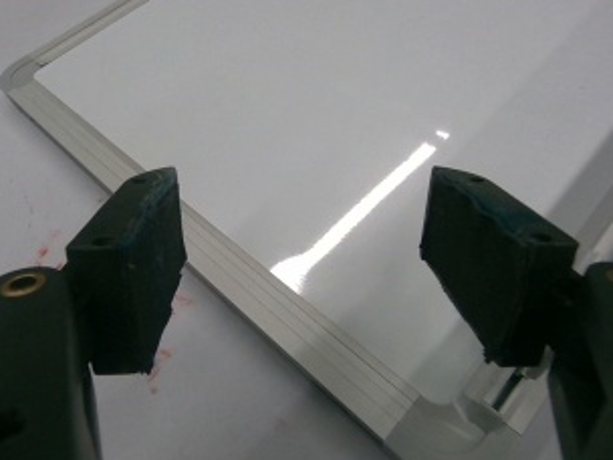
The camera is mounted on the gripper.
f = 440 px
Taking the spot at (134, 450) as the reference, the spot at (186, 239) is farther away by one inch.
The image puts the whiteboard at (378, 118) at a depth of eight inches.
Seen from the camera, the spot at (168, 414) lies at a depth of five inches.
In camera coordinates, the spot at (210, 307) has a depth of six inches.
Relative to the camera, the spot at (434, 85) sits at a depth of eight inches.
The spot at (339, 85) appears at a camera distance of eight inches.
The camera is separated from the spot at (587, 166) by seven inches.
